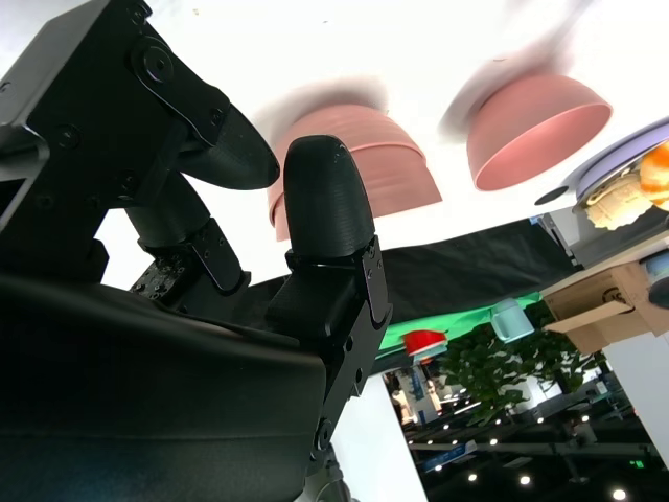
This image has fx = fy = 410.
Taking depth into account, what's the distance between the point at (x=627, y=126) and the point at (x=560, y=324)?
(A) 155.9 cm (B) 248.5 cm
(A) 155.9 cm
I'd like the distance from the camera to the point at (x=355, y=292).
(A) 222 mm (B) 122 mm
(B) 122 mm
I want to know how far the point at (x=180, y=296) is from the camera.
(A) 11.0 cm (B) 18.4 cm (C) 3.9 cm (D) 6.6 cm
(A) 11.0 cm
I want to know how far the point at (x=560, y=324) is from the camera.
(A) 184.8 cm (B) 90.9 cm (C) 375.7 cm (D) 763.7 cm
(A) 184.8 cm
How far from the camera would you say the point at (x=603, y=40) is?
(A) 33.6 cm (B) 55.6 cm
(A) 33.6 cm
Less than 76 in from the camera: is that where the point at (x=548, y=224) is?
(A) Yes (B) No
(A) Yes
